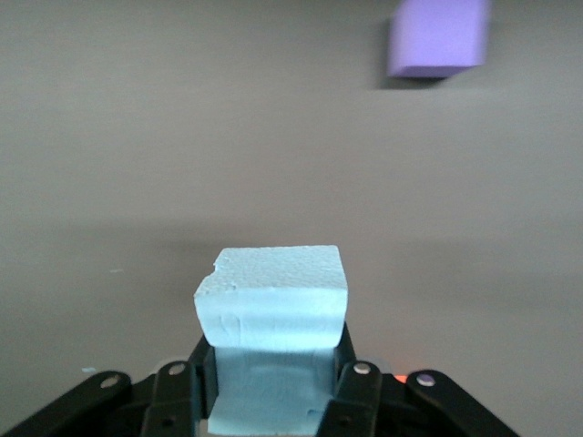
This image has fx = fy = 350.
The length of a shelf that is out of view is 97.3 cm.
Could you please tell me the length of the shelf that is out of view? The shelf is 97.3 cm long.
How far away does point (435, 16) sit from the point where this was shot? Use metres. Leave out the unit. 0.301
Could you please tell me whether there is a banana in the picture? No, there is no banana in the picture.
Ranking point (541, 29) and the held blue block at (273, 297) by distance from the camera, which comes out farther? point (541, 29)
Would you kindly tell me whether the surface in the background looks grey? Yes, the surface in the background looks grey.
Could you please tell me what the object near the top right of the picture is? It is a purple block.
